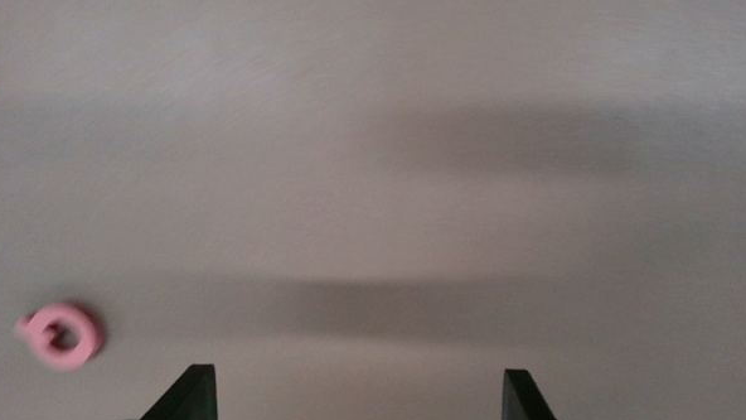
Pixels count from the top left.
Point to the pink letter, then give the depth in centimeters.
Answer: (59, 334), 24.7 centimetres
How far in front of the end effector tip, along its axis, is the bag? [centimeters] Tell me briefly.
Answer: I can't find the bag in this picture.
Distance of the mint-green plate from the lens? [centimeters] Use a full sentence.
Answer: I can't answer that: there isn't a mint-green plate in the photo.
